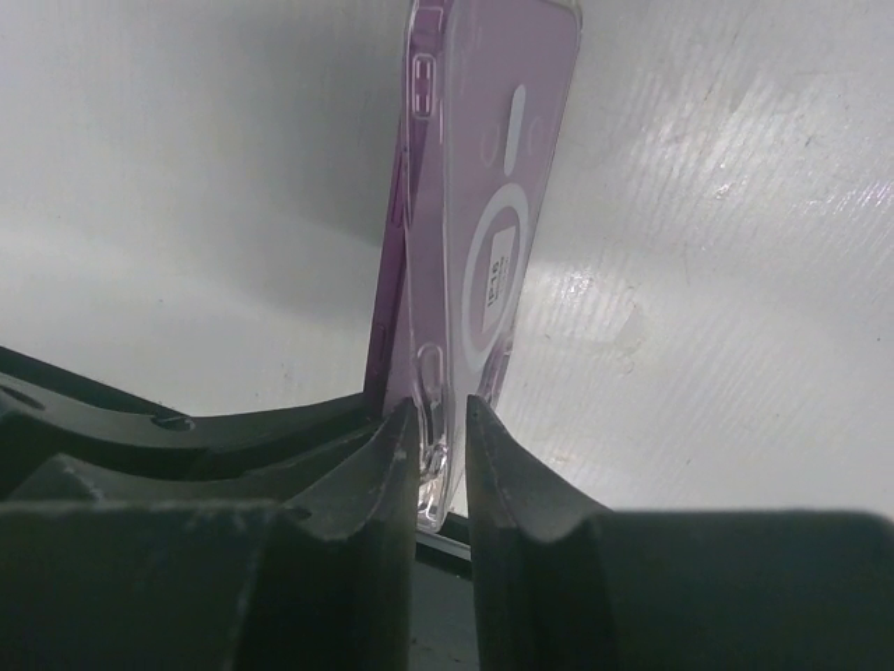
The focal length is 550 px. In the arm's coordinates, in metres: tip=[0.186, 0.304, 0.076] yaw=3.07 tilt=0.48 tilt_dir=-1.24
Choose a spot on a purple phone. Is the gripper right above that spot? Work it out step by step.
Purple phone: pixel (454, 359)
Spot straight below the gripper: (450, 378)
Offset right in the picture ≈ 0.001 m
Offset up in the picture ≈ 0.003 m
Picture right, in the arm's axes = (cos(yaw), sin(yaw)) = (cos(3.07), sin(3.07)) = (-0.997, 0.072)
Picture up, in the arm's axes = (-sin(yaw), cos(yaw)) = (-0.072, -0.997)
Move = offset right * picture right + offset up * picture up = 0.001 * (-0.997, 0.072) + 0.003 * (-0.072, -0.997) = (-0.001, -0.003) m
New position = tip + move = (0.186, 0.304) + (-0.001, -0.003) = (0.185, 0.301) m
Distance to move = sqrt((-0.001)^2 + (-0.003)^2) = 0.003 m
Lined up (within 0.02 m)? 0.003 < 0.02, so yes
